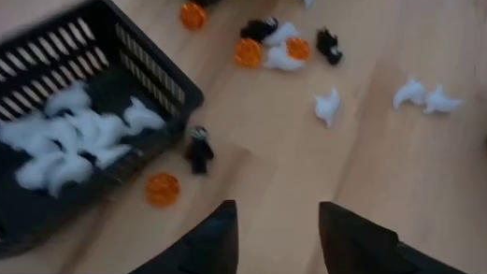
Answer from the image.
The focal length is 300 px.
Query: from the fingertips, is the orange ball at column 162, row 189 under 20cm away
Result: yes
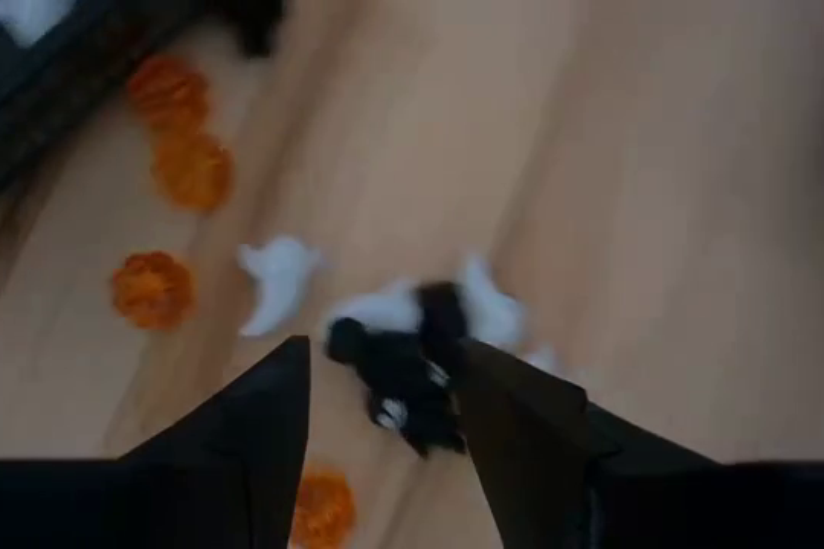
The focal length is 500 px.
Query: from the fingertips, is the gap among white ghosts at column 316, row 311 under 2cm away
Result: no
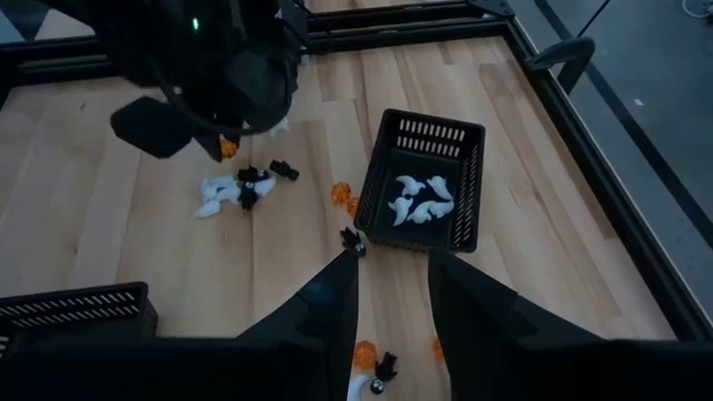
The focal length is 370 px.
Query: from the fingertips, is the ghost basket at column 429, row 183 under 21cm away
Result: no
